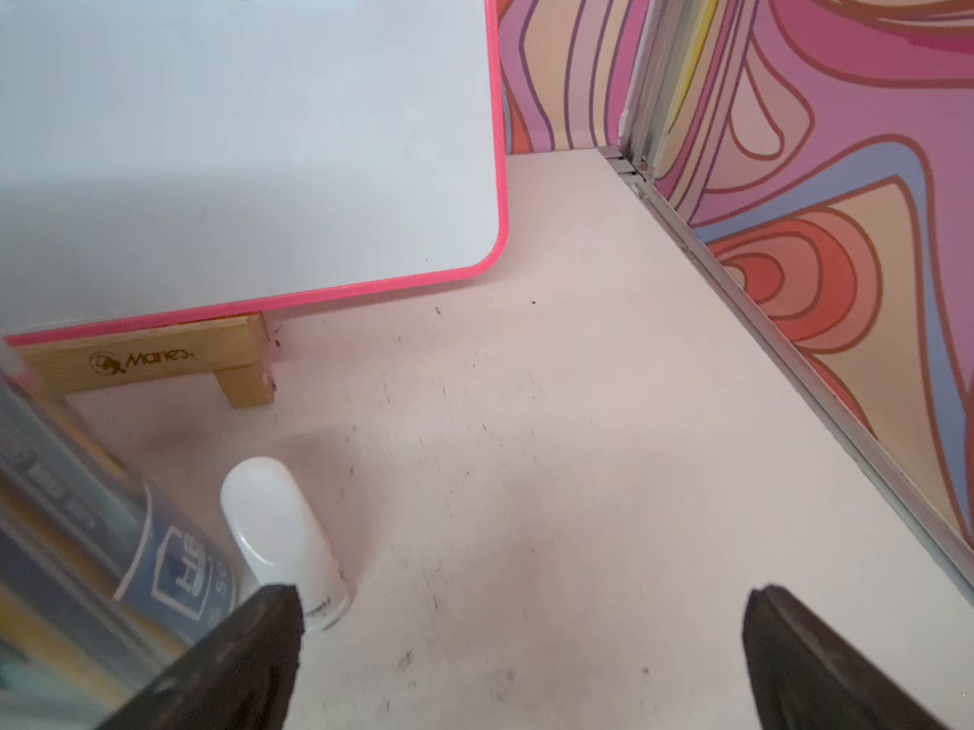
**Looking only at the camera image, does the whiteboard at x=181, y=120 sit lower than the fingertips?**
no

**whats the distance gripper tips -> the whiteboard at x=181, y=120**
about 21.8 cm

